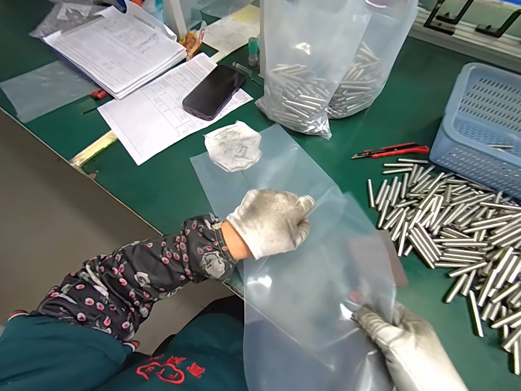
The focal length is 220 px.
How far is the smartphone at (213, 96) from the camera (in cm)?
50.9
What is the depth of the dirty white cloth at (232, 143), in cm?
43.7
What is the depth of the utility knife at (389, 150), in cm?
44.0
